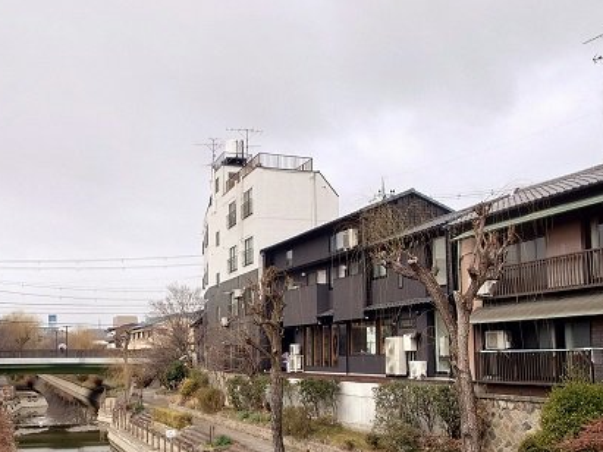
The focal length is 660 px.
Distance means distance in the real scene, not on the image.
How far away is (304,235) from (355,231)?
5019 mm

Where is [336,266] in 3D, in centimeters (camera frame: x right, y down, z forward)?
(135, 183, 3047)

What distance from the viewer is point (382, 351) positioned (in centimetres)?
2667

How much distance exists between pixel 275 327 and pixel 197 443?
893 centimetres

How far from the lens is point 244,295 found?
106 ft

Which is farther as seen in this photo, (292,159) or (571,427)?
(292,159)

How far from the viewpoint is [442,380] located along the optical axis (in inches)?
828

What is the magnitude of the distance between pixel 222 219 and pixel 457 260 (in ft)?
79.2

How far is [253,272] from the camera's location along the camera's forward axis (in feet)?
127

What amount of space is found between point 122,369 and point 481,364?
1558 inches

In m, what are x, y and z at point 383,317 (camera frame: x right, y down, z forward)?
(2.94, 3.58, 26.70)

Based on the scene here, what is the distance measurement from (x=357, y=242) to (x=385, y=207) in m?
5.84

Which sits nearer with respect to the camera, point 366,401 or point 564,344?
point 564,344

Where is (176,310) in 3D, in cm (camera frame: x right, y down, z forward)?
(-1271, 856, 6551)

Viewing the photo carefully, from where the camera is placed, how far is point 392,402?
19852 millimetres

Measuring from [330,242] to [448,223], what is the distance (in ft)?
27.3

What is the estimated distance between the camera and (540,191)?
67.6ft

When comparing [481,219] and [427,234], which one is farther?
[427,234]

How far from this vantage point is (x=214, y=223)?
46399 millimetres

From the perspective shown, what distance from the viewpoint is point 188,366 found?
46298mm

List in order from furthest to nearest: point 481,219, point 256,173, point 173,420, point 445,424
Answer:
1. point 256,173
2. point 173,420
3. point 445,424
4. point 481,219

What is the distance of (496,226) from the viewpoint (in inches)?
755

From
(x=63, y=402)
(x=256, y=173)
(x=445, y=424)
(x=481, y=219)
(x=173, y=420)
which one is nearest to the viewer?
(x=481, y=219)
